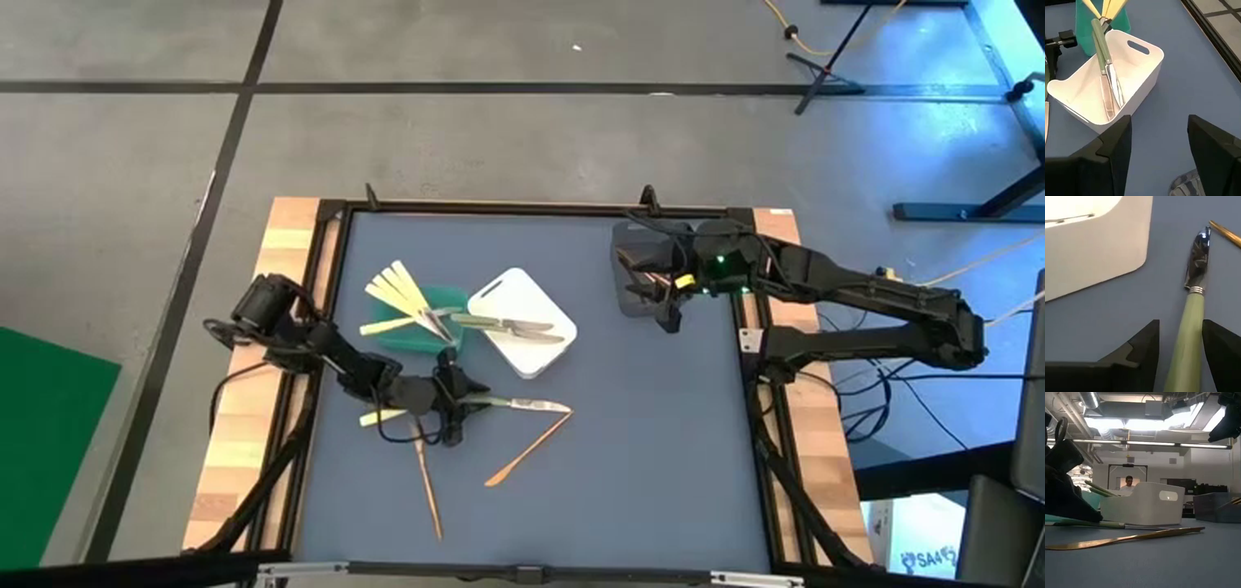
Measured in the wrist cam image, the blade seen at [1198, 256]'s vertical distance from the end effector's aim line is 1.3 in up.
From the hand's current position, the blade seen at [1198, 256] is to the right.
